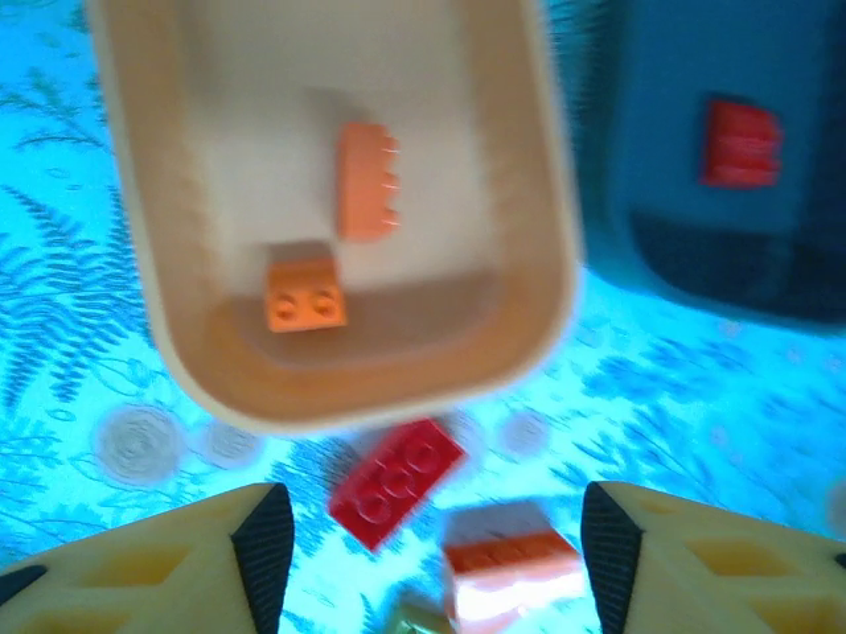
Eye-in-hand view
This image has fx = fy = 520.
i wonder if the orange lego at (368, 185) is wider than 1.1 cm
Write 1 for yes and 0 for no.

1

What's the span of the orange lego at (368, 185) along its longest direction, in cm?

5.0 cm

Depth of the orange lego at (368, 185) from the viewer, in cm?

22.2 cm

